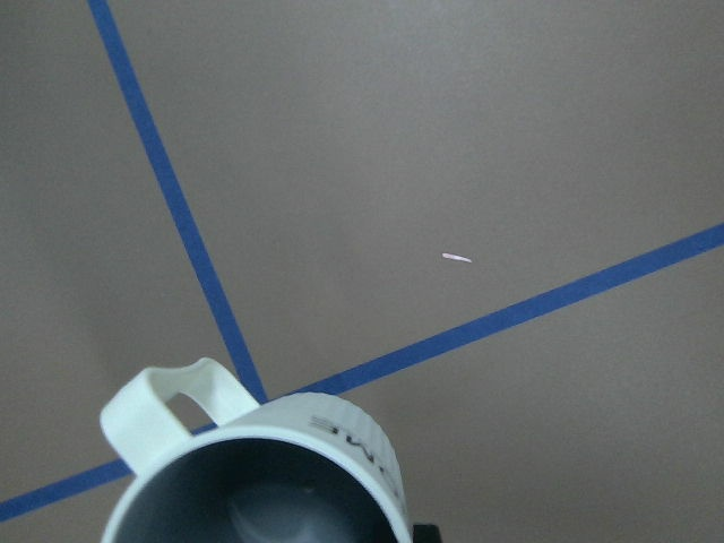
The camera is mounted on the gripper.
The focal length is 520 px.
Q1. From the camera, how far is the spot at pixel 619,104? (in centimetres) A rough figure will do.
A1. 26 centimetres.

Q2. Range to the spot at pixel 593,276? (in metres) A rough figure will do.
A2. 0.26 metres.

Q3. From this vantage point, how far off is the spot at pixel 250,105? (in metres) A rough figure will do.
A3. 0.27 metres.

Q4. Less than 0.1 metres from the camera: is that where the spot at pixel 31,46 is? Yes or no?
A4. No.

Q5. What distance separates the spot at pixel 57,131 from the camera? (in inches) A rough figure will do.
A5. 11 inches.

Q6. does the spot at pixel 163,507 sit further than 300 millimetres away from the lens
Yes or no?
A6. No.

